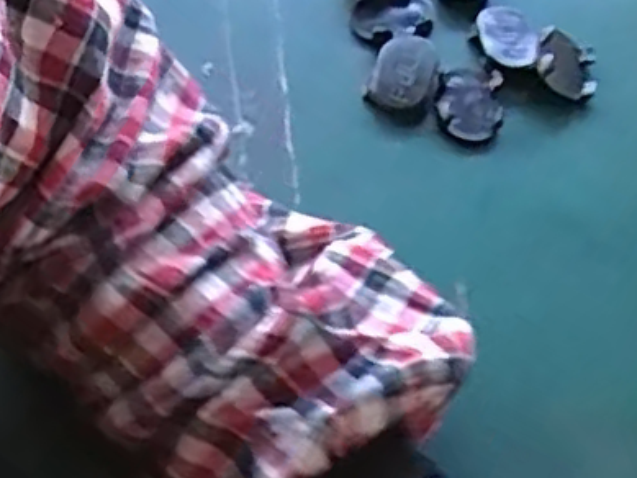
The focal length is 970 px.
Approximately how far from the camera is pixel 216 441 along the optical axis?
0.322m

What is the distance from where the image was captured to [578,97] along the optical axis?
1.545 ft

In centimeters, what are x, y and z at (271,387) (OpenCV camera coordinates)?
(-1.5, 4.7, 31.9)

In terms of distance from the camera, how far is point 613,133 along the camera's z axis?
0.463 m

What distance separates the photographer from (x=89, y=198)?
0.320 meters

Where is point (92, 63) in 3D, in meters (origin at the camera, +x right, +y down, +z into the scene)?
(-0.071, -0.056, 0.307)

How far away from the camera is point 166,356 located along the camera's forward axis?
33.2cm

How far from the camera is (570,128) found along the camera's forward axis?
0.464 m

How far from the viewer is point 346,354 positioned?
329 millimetres

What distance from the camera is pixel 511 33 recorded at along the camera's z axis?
0.483 m

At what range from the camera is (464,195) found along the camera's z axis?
0.436m
